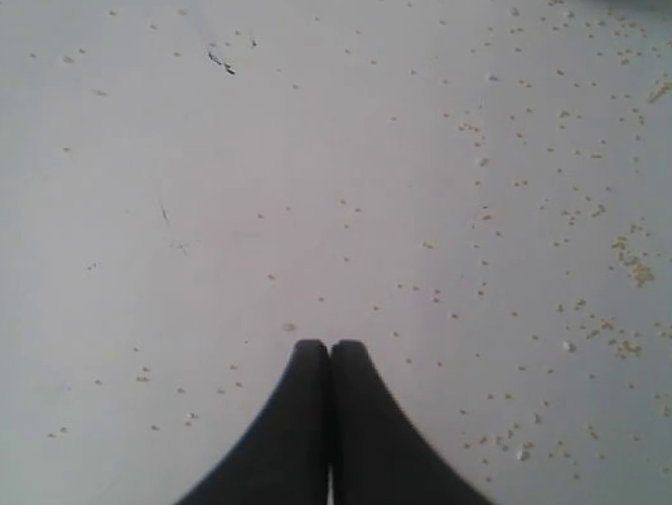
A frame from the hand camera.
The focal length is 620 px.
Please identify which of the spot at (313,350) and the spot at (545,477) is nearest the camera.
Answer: The closer one is the spot at (313,350).
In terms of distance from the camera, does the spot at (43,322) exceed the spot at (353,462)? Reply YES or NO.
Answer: YES
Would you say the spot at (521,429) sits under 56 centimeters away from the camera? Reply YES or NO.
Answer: YES
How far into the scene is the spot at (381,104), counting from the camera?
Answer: Estimated at 27.5 centimeters.
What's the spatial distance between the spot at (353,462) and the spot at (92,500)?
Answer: Approximately 20.5 centimeters.
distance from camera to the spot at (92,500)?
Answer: 24.6 centimeters, roughly.
